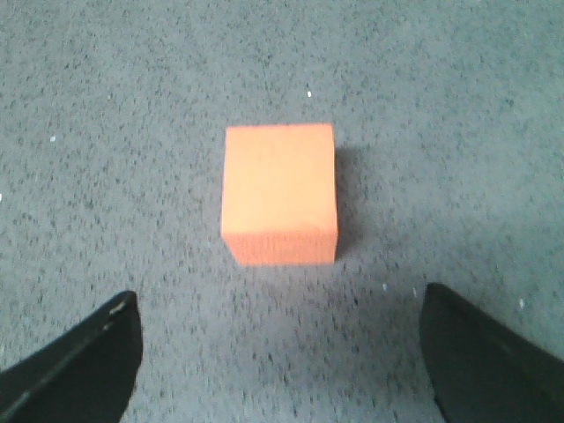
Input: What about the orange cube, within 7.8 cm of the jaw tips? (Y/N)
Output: N
